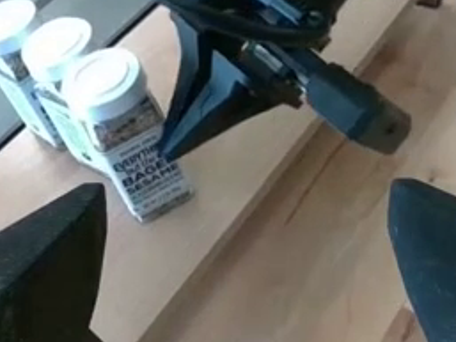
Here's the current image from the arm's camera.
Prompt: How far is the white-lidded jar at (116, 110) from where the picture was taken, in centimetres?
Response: ~29.8 centimetres

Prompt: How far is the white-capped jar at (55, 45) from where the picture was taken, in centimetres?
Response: ~33.7 centimetres

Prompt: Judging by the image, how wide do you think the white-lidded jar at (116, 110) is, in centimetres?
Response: ~4.2 centimetres

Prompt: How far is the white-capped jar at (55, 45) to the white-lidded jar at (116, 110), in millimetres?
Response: ~68 millimetres

